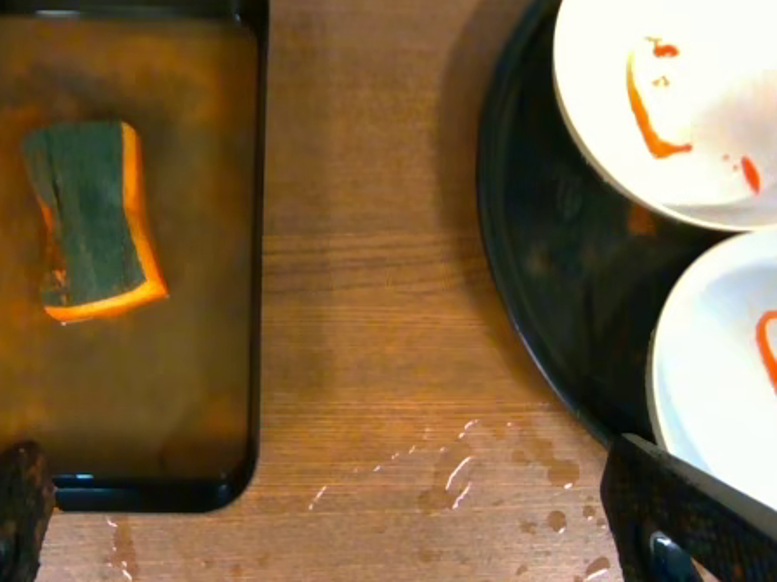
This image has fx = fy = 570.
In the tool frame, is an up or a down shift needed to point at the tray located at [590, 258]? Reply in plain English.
It's down in the gripper's frame.
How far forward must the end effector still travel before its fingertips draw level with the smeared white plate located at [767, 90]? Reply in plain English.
26.7 centimetres ahead.
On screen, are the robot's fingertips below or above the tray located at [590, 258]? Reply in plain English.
In the camera image, the robot's fingertips are below the tray located at [590, 258].
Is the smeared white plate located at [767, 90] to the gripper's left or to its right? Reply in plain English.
The smeared white plate located at [767, 90]? right.
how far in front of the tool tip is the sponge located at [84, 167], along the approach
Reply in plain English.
About 19.8 centimetres, forward only.
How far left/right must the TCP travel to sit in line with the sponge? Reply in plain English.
It's 12.1 centimetres to the left.
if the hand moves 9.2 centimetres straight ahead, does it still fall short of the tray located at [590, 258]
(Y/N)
Y
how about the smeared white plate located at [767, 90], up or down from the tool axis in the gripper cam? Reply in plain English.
The answer is up.
